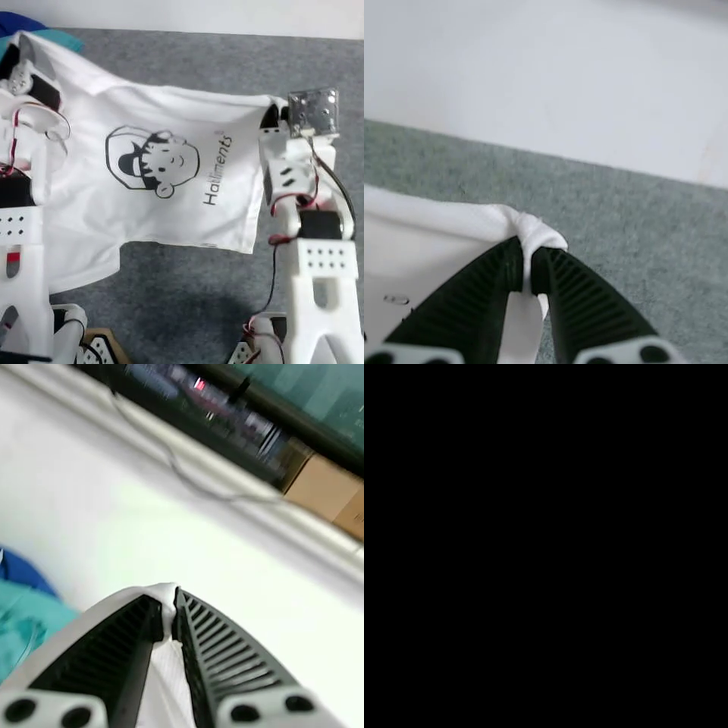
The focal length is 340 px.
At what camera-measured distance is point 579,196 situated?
1.362 feet

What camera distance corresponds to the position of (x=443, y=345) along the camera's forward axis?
0.261 feet

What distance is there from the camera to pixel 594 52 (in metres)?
0.338

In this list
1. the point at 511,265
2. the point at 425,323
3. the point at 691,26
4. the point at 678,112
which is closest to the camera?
the point at 425,323

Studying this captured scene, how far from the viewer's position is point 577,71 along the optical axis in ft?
1.169

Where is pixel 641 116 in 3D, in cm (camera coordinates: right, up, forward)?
(10.7, 7.4, 38.3)

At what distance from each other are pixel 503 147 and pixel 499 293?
1.219 feet

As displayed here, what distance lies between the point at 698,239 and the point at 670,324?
0.121 meters

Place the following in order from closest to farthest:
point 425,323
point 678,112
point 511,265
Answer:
1. point 425,323
2. point 511,265
3. point 678,112

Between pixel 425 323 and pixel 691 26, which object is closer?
pixel 425 323

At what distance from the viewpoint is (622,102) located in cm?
37.3

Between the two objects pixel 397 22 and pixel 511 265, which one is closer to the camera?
pixel 511 265

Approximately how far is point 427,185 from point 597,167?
215 millimetres

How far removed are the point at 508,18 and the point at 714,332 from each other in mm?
348

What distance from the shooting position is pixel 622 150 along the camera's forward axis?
1.395 ft

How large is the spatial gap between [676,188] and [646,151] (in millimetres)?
77

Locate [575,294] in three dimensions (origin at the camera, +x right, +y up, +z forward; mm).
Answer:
(8, -32, 97)

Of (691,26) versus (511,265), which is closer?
(511,265)

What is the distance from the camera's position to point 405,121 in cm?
44.8

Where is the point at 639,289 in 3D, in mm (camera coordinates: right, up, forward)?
(91, -104, 332)

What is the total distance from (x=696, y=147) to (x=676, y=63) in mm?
115

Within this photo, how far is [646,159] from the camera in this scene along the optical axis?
433mm

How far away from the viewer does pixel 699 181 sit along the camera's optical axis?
445 mm
